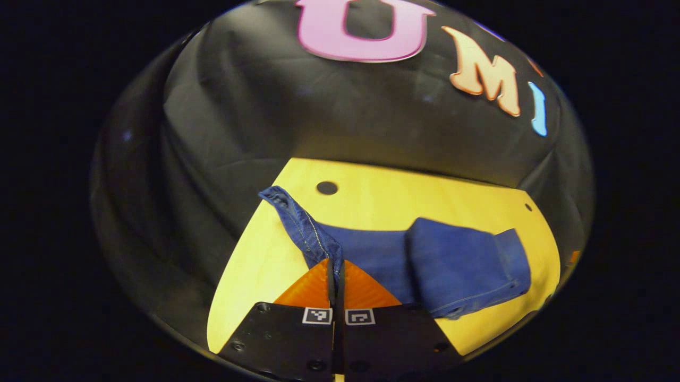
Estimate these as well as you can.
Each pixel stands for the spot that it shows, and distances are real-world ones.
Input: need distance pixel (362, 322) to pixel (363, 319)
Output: 0.3 centimetres
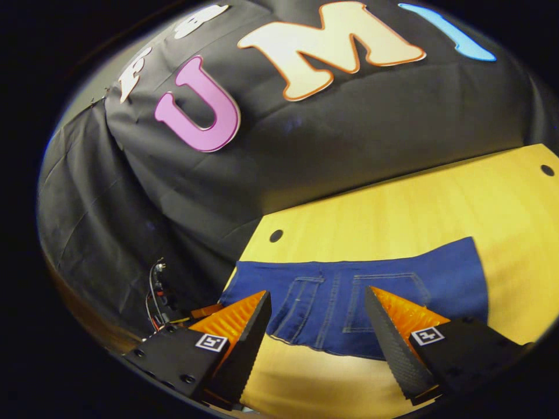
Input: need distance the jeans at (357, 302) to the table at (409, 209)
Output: 26.3 centimetres
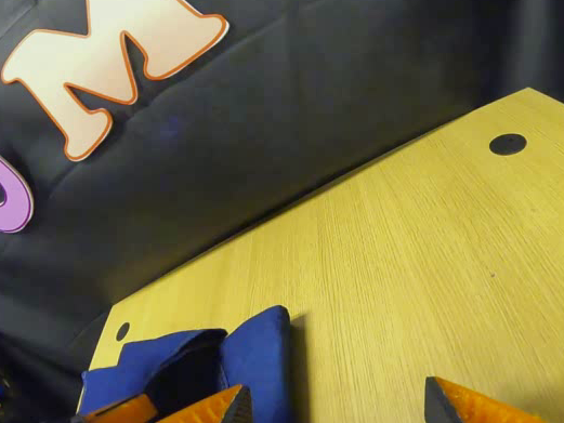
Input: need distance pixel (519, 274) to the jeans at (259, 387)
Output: 29.7 centimetres
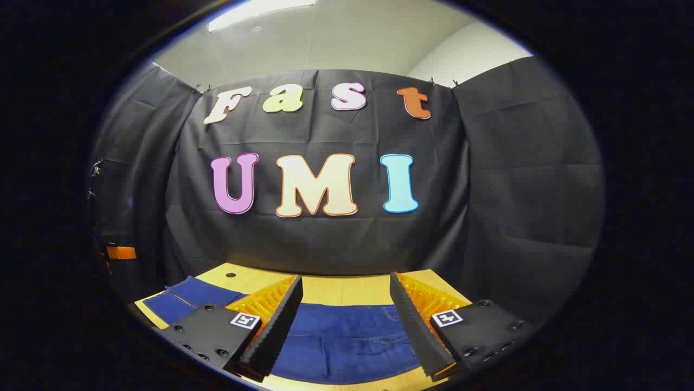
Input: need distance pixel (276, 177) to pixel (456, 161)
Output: 86.4 centimetres
